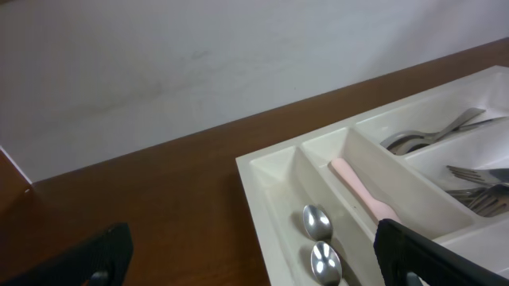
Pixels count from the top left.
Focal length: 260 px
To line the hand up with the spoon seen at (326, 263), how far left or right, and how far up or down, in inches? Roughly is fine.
3 in right and 5 in down in the tool frame.
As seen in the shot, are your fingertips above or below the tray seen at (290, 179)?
The fingertips appear below the tray seen at (290, 179) in the shot.
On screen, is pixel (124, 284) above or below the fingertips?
Pixel (124, 284) appears below the fingertips in the image.
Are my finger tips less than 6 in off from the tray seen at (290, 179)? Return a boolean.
false
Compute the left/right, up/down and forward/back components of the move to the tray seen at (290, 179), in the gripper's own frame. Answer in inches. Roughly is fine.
The hand-frame displacement from the fingertips to the tray seen at (290, 179) is 2 in right, 5 in down and 10 in forward.
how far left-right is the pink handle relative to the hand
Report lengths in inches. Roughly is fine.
It comes to 6 in right.
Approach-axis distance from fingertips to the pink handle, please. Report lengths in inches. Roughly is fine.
Still 6 in.
